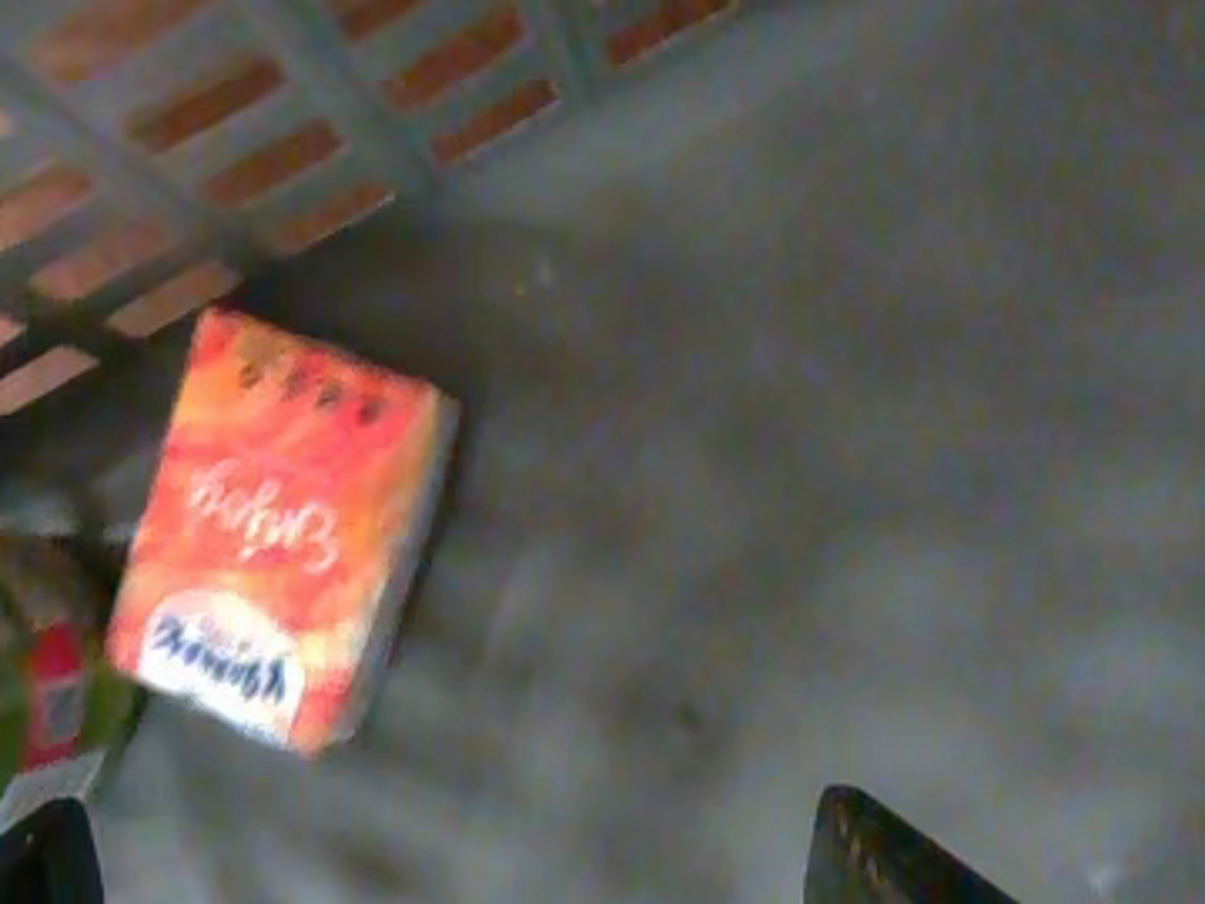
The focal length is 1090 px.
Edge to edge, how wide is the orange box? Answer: I'd say 5.3 cm.
